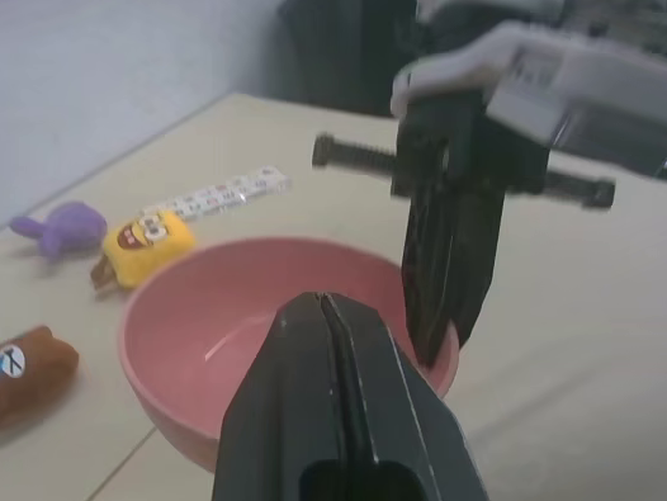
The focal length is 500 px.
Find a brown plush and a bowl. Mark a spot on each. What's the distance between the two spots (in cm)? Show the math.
Brown plush: at (12, 381), depth ~ 38.1 cm
Bowl: at (203, 343), depth ~ 20.8 cm
Offset in the image plane ~ 18.4 cm
Depth offset = 38.1 - 20.8 = 17.3 cm
Straight-line distance = sqrt(offset in the image plane**2 + depth offset**2) = sqrt(18.4**2 + 17.3**2) = 25.3 cm
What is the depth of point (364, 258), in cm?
20.8
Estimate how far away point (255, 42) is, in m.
0.946
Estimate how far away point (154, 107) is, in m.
0.824
